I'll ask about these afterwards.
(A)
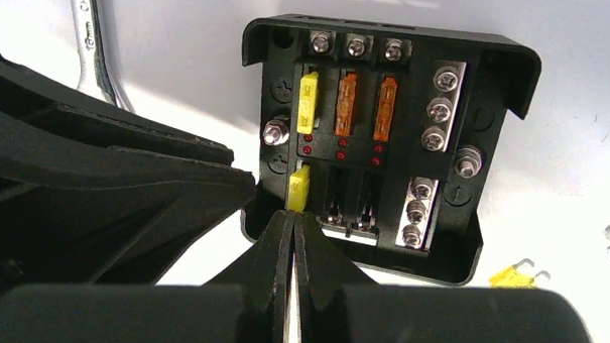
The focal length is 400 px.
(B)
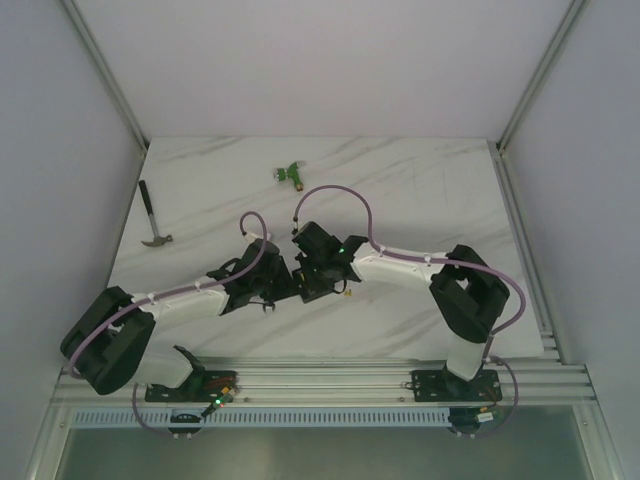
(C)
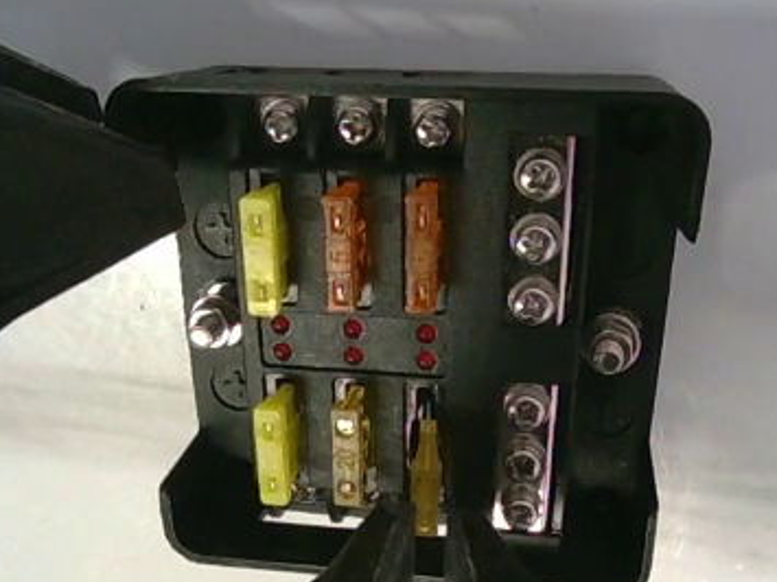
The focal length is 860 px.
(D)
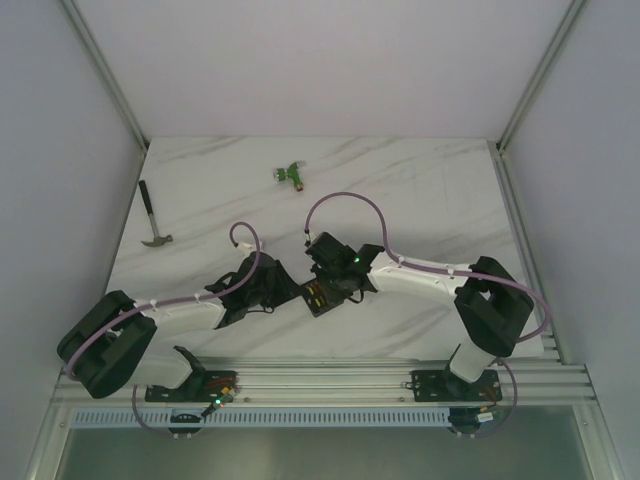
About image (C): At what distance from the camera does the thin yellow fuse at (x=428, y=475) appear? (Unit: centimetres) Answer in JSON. {"estimate_cm": 14.6}
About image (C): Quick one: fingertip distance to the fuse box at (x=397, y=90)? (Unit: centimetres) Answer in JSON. {"estimate_cm": 7.0}
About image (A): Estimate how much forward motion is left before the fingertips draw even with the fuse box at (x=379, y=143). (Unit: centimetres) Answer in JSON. {"estimate_cm": 1.0}
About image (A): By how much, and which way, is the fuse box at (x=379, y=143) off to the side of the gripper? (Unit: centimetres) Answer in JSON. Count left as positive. {"left_cm": -3.2}
